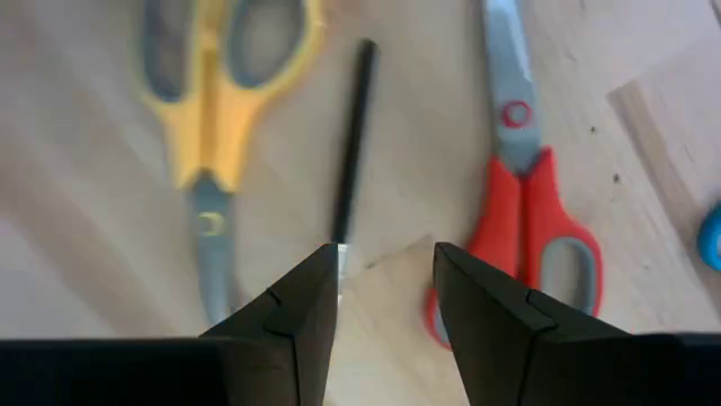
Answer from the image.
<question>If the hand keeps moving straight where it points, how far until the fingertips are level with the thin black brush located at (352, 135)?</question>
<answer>Roughly 5.6 cm ahead of the tips.</answer>
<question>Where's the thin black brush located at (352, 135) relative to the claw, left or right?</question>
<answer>I'd say left.</answer>
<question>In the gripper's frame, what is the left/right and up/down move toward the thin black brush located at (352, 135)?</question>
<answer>You'd move 1.3 cm to the left and 2.7 cm up.</answer>
